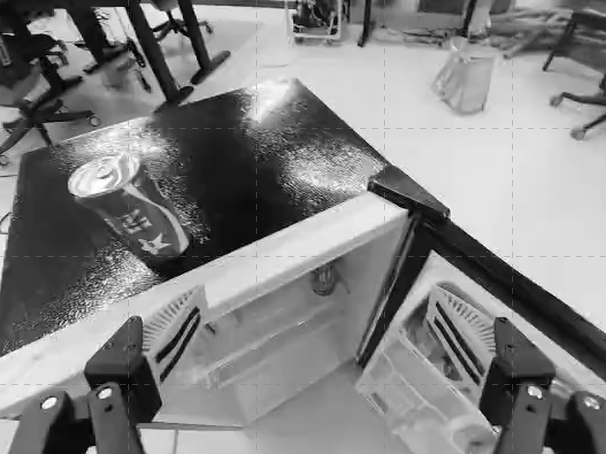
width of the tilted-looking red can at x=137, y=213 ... 61 mm
